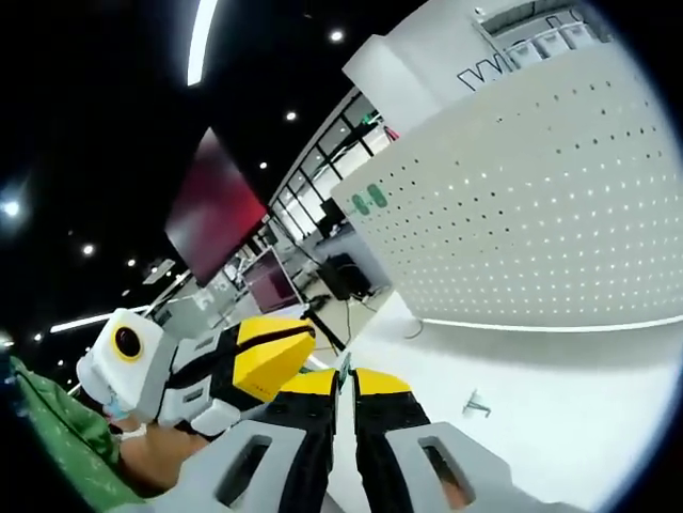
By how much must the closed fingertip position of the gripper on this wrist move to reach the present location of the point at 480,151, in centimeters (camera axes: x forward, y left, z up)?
(7.0, -14.1, 18.3)

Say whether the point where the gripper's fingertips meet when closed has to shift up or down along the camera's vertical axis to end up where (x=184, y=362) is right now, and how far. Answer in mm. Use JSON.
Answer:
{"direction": "down", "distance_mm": 18}

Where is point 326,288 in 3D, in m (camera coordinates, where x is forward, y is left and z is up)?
(3.869, 0.334, -0.405)

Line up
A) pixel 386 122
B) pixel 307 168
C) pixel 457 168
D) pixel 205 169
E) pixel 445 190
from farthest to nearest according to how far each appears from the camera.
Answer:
pixel 307 168 → pixel 386 122 → pixel 205 169 → pixel 445 190 → pixel 457 168

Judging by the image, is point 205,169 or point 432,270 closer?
point 432,270

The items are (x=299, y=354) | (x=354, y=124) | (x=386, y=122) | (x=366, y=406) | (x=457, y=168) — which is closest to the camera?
(x=366, y=406)

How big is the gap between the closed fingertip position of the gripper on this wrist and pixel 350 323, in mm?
2407

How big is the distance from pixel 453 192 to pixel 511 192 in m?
0.081

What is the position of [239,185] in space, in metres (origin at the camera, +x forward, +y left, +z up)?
(0.547, 0.292, 0.218)

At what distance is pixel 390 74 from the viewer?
1.810m

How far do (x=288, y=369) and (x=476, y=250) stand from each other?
0.298m

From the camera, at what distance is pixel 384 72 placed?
1826 mm

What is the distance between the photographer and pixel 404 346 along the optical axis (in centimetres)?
48.3

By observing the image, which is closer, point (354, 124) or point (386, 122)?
point (386, 122)

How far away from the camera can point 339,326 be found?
252.3 cm

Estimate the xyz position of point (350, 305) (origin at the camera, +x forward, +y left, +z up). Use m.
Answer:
(2.832, -0.065, -0.515)

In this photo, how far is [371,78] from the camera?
197.1cm

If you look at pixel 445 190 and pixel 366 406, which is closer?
pixel 366 406

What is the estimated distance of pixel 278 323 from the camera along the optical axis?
4.76 inches

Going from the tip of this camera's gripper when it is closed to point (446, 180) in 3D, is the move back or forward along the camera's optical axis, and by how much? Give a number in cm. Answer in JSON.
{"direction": "forward", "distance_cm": 12.9}

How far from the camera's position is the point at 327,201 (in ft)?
9.774

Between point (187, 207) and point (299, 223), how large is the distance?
17.321 feet

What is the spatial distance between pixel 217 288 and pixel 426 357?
6146mm

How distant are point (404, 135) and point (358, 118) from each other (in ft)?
12.633

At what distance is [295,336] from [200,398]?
0.072m

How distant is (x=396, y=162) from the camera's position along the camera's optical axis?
0.292m

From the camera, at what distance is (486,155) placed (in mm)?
196
